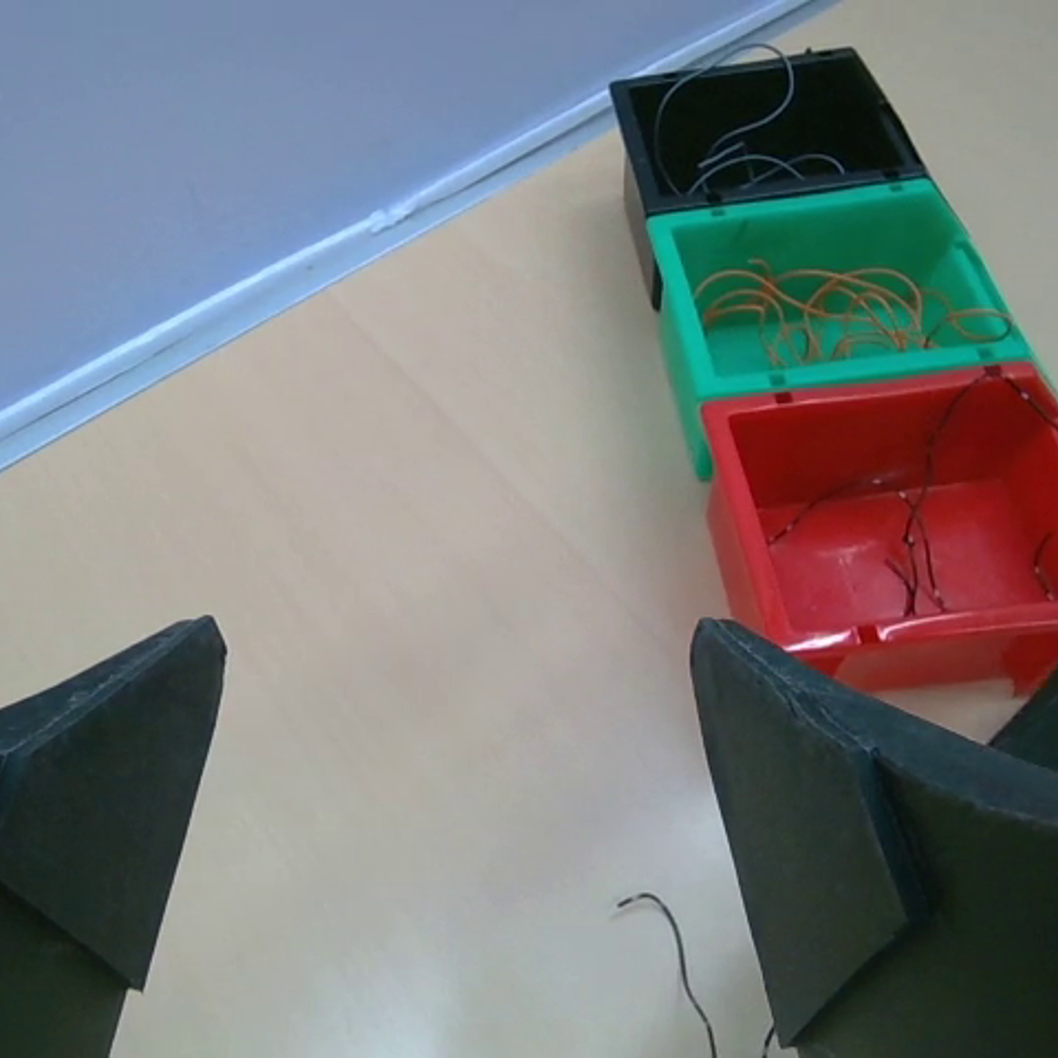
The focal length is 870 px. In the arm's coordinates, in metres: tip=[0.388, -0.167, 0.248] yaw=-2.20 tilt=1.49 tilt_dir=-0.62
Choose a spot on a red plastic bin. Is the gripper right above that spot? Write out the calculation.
Red plastic bin: at (823, 472)
Spot straight below the gripper: (538, 913)
Gap right in the image ≈ 0.141 m
Gap up in the image ≈ 0.180 m
Image right, in the arm's axes = (cos(yaw), sin(yaw)) = (cos(-2.20), sin(-2.20)) = (-0.589, -0.808)
Image up, in the arm's axes = (-sin(yaw), cos(yaw)) = (0.808, -0.589)
Move = gap right · image right + gap up · image up = 0.141 · (-0.589, -0.808) + 0.180 · (0.808, -0.589) = (0.062, -0.220) m
Goal = tip + move = (0.388, -0.167) + (0.062, -0.220) = (0.450, -0.387) m
Length of the move = √(0.062² + (-0.220)²) = 0.229 m
Lined up (within 0.02 m)? 0.229 ≥ 0.02, so no
